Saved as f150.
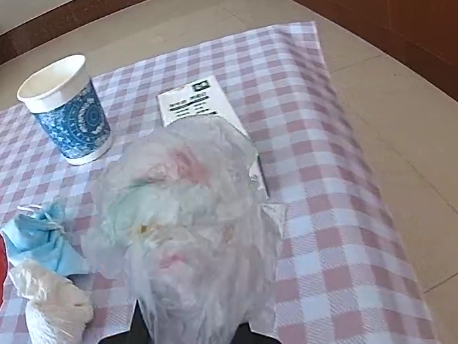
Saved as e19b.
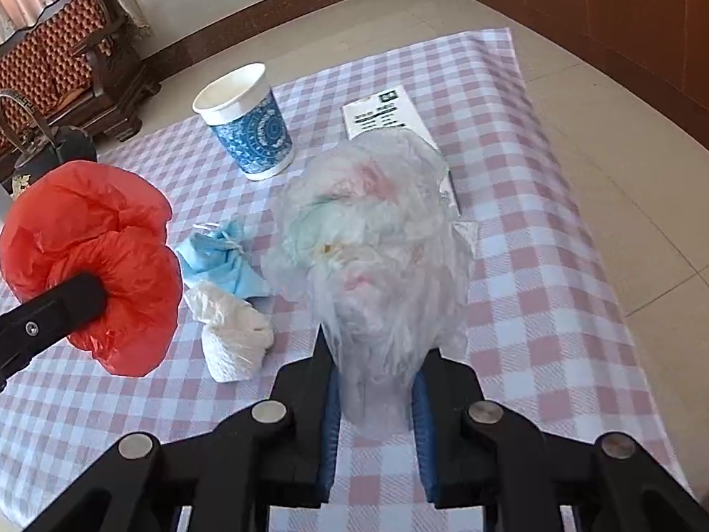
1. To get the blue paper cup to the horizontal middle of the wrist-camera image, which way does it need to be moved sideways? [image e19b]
right
